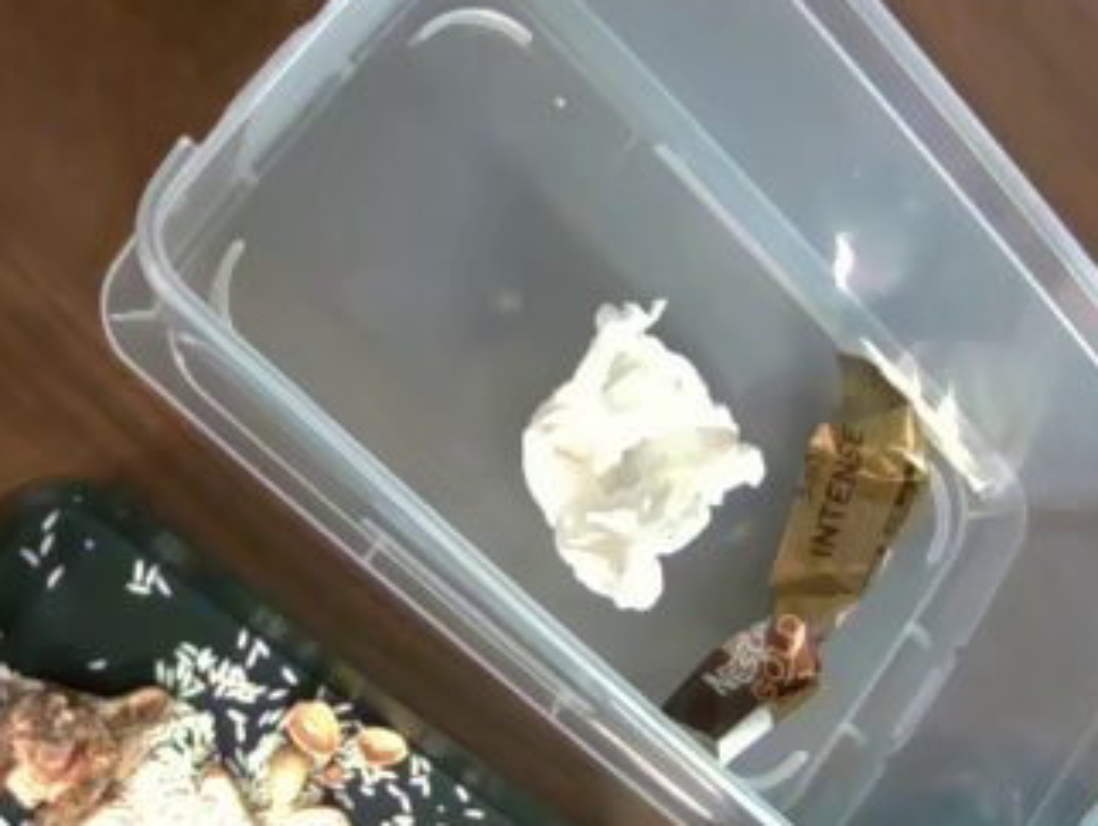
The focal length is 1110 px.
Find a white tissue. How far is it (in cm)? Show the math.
Position in the image: (639, 455)
Edge pixels: (557, 540), (698, 373)
Apparent span = sqrt((698 - 557)^2 + (540 - 373)^2) = 219 px
Physical span: about 7.0 cm
Distance from the camera = focal length * physical span / apparent span = 1110 * 7.0 / 219 = 35.5 cm
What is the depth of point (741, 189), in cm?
39.5
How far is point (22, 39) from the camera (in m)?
0.32
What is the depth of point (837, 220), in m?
0.38
